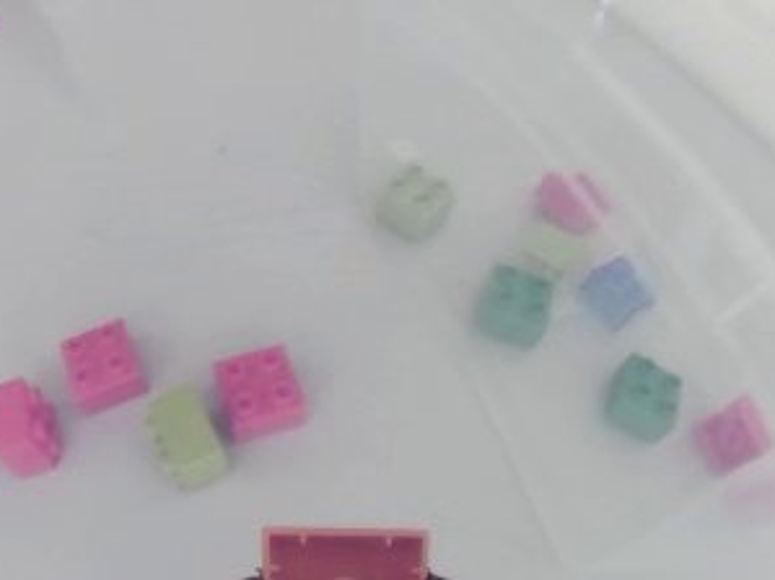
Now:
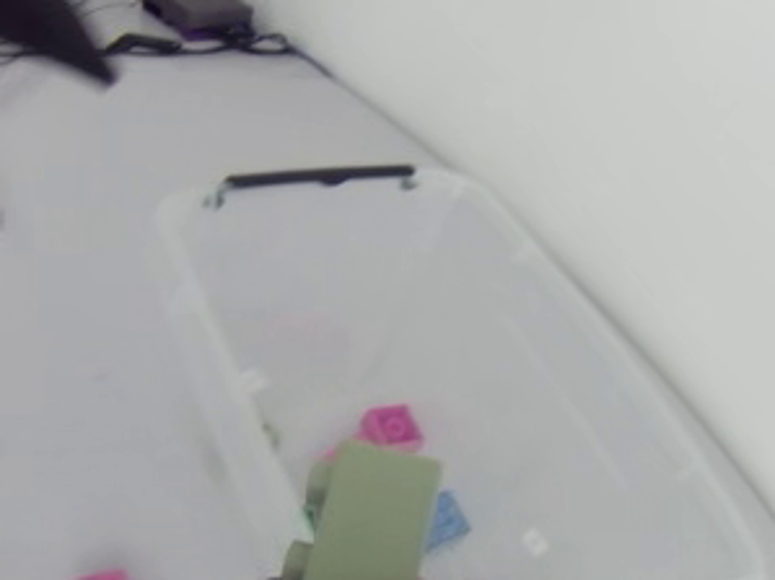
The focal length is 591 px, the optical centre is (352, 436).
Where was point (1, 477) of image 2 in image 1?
[105, 262]
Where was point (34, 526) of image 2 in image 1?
[154, 311]
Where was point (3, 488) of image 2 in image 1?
[109, 273]
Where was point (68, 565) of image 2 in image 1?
[202, 349]
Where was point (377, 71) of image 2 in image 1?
out of view
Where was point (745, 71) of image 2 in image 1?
out of view
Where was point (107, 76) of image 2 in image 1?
out of view
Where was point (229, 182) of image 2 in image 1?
out of view
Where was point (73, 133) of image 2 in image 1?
out of view
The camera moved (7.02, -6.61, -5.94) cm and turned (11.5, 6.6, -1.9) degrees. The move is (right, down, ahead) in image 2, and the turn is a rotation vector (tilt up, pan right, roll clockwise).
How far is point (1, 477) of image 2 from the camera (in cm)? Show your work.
In image 1: (105, 262)
Lens distortion: too large to triangulate
Depth ≈ 33.4 cm
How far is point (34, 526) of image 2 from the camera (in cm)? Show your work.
In image 1: (154, 311)
Lens distortion: too large to triangulate
Depth ≈ 32.3 cm
